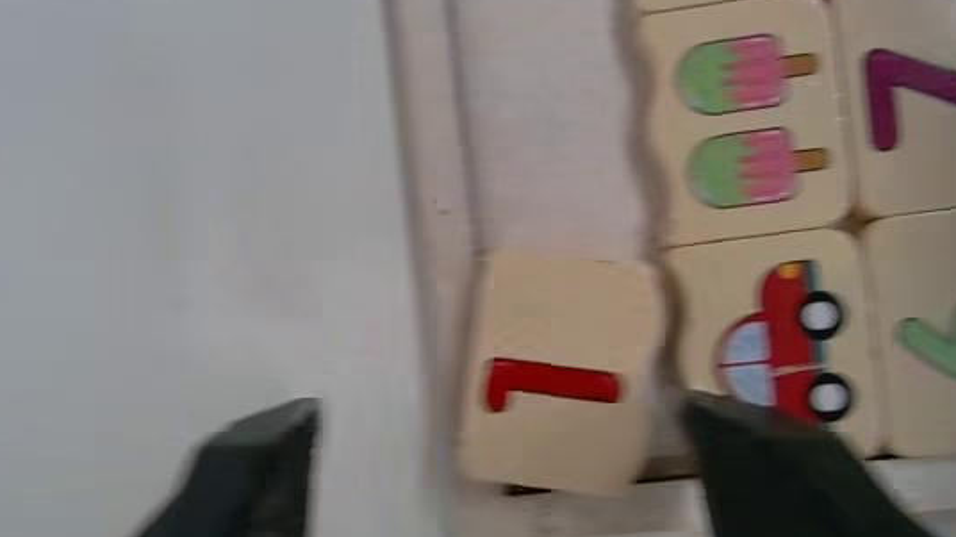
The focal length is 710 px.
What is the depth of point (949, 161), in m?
0.103
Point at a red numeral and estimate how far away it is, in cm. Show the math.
Pixel: (510, 373)
Endpoints: (486, 385), (619, 385)
Size in the image = 619 - 486 = 133 px
Physical size ≈ 2.1 cm
Depth = focal length × physical size / size in the image = 710 × 2.1 / 133 = 11.2 cm
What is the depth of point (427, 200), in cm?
11.3
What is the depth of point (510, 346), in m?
0.111
